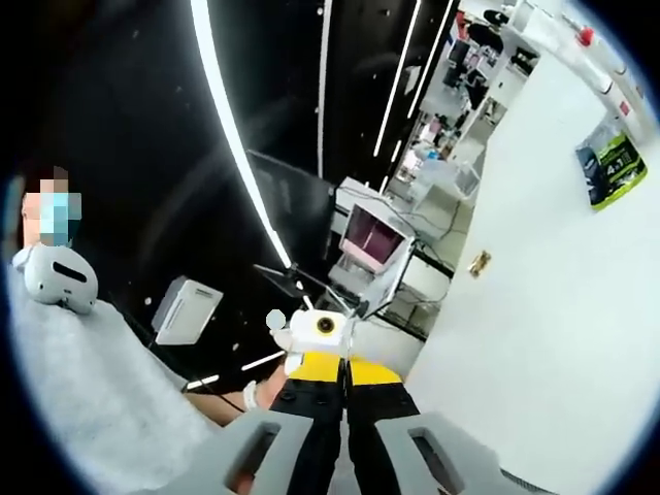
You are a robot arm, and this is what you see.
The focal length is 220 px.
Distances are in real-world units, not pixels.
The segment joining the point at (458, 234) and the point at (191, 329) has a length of 4.04 m.
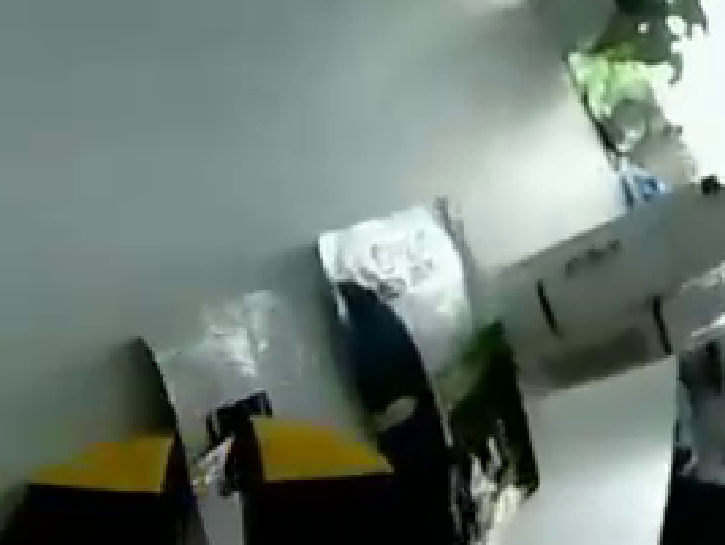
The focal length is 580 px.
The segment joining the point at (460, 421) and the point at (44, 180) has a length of 0.17 m.
